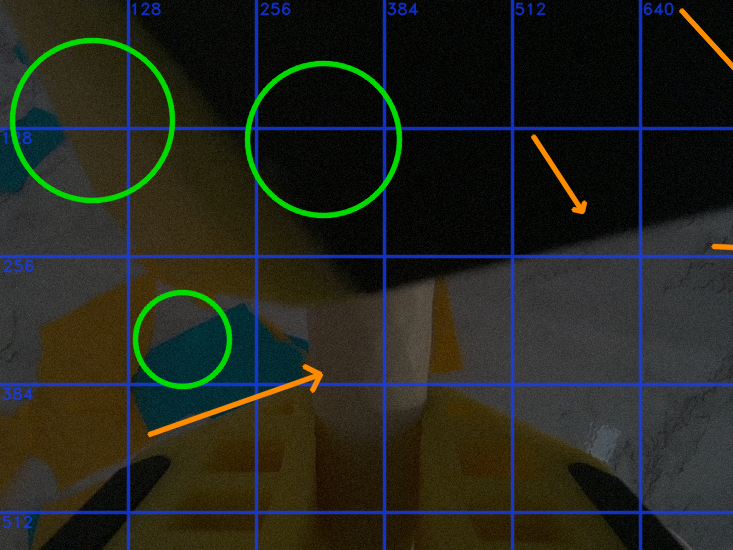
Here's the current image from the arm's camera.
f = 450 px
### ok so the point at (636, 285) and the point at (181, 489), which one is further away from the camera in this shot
the point at (636, 285)

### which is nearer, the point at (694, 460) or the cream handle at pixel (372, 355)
the cream handle at pixel (372, 355)

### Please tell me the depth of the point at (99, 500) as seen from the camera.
~2.4 inches

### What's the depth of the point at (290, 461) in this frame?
~2.7 inches

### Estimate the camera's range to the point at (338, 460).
~3.1 inches

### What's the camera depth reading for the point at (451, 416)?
~3.2 inches

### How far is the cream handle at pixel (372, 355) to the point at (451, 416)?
~0.8 inches

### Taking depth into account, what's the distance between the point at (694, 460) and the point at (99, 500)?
~10.5 inches

